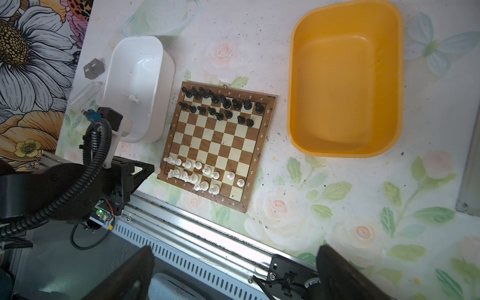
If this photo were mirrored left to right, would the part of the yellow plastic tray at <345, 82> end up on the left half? yes
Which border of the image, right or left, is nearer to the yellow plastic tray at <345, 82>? right
